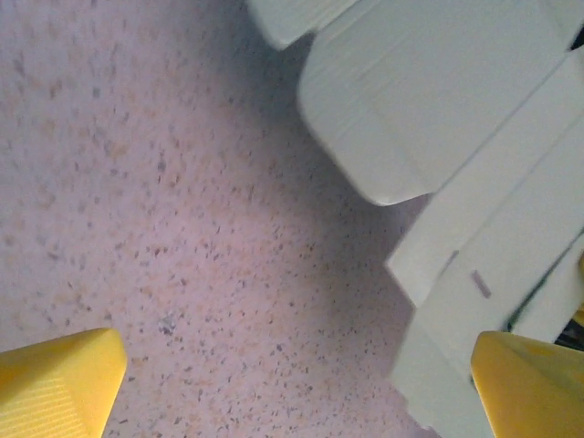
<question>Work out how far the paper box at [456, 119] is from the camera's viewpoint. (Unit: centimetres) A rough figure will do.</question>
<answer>From the viewpoint of this photo, the paper box at [456, 119] is 19 cm away.</answer>
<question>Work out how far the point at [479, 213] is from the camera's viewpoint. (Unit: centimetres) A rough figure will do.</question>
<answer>In camera coordinates, the point at [479, 213] has a depth of 20 cm.</answer>
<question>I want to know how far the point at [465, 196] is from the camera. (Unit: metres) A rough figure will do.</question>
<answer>In camera coordinates, the point at [465, 196] has a depth of 0.19 m.</answer>
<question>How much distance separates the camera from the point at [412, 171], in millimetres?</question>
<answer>Measured from the camera, the point at [412, 171] is 178 mm away.</answer>
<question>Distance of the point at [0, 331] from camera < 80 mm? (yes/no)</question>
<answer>no</answer>
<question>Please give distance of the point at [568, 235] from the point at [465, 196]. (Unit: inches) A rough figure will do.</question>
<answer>The point at [465, 196] lies at a distance from the point at [568, 235] of about 4 in.</answer>
